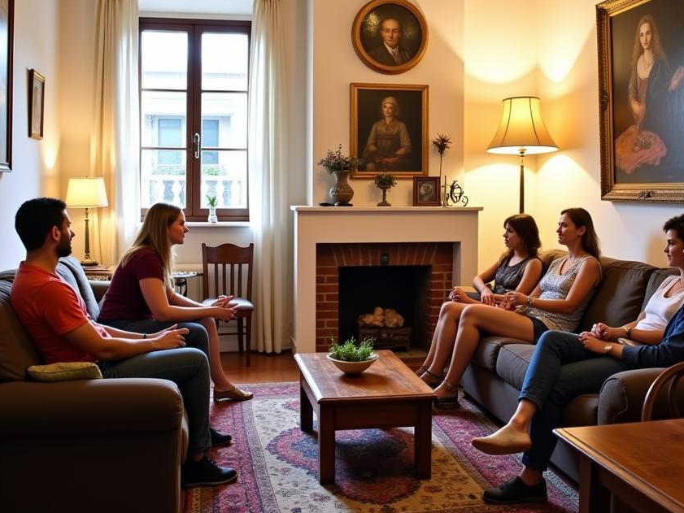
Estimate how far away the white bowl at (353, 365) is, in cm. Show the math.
Opposite edges: (328, 358), (378, 357)
Physical span: about 22.3 cm
Span in the image = sqrt((378 - 328)^2 + (358 - 357)^2) = 50 px
Focal length: about 720 px
Distance from the camera = focal length * physical span / span in the image = 720 * 22.3 / 50 = 321.1 cm
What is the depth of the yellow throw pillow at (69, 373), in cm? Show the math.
Opposite edges: (27, 374), (100, 370)
Physical span: about 24.2 cm
Span in the image = sqrt((100 - 27)^2 + (374 - 370)^2) = 73 px
Distance from the camera = focal length * physical span / span in the image = 720 * 24.2 / 73 = 238.7 cm
